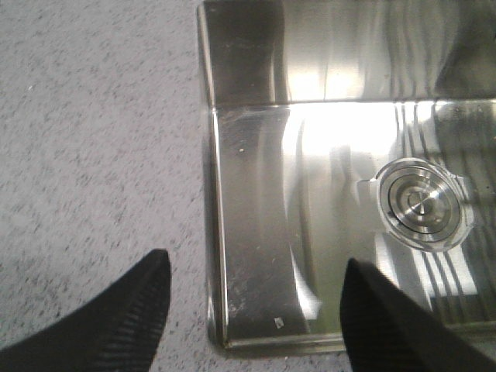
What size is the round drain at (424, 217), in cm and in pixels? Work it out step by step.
True size ≈ 12.8 cm
Endpoints: (412, 158), (432, 251)
Apparent size = sqrt((432 - 412)^2 + (251 - 158)^2) = 95 px
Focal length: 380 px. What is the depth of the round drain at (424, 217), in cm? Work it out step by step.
Depth = focal length * true size / apparent size = 380 * 12.8 / 95 = 51.2 cm
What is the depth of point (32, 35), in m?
0.336
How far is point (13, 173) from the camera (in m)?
0.283
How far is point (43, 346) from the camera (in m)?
0.071
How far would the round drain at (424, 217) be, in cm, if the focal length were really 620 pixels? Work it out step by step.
Depth = focal length * true size / apparent size = 620 * 12.8 / 95 = 83.5 cm
